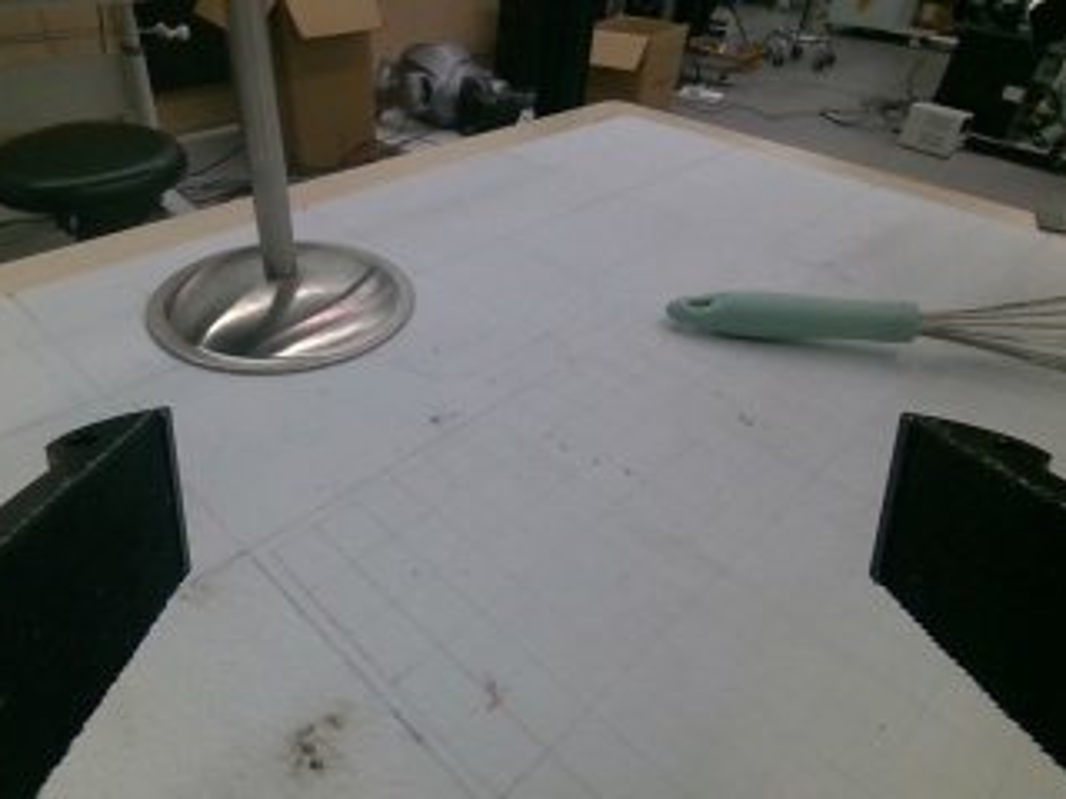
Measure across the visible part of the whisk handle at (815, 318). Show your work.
Actual span ≈ 12.8 cm
Edge pixels: (667, 309), (920, 326)
Span in pixels = √((920 − 667)² + (326 − 309)²) = 254 px
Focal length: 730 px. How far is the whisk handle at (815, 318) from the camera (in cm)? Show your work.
Distance from the camera = focal length × actual span ÷ span in pixels = 730 × 12.8 ÷ 254 = 36.8 cm
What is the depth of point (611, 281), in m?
0.449
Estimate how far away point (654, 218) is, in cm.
53.0
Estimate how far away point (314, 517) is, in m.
0.284
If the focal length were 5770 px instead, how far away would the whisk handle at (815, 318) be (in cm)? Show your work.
Distance from the camera = focal length × actual span ÷ span in pixels = 5770 × 12.8 ÷ 254 = 290.8 cm
